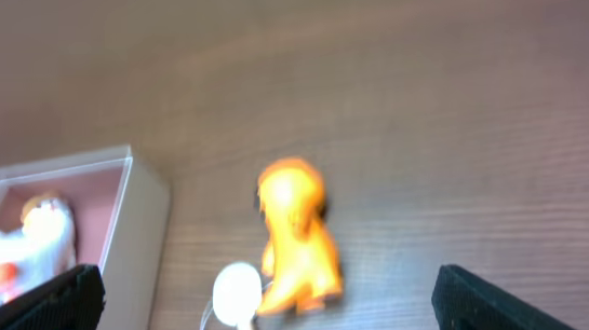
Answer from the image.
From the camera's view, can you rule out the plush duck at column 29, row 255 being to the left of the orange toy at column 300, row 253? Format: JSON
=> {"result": "no"}
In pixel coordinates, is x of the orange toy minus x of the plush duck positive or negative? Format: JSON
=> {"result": "positive"}
